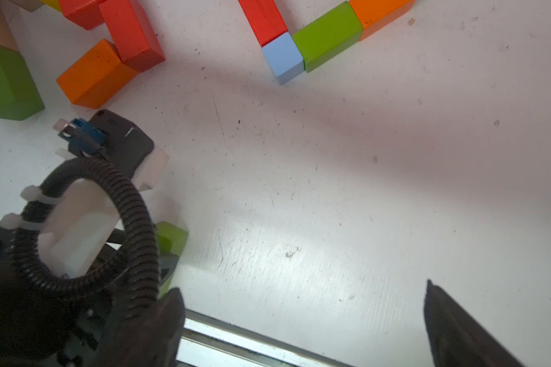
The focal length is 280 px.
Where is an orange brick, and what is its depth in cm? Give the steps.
Pixel: (95, 73)
Edge pixels: (69, 100), (119, 57)
Apparent size = √((119 - 69)² + (100 - 57)²) = 66 px
Real size ≈ 6.1 cm
Depth = focal length × real size / apparent size = 280 × 6.1 / 66 = 25.9 cm
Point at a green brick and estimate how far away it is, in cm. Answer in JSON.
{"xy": [3, 83], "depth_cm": 26.3}
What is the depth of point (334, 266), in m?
0.27
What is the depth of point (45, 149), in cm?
28.5
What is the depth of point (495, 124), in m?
0.28
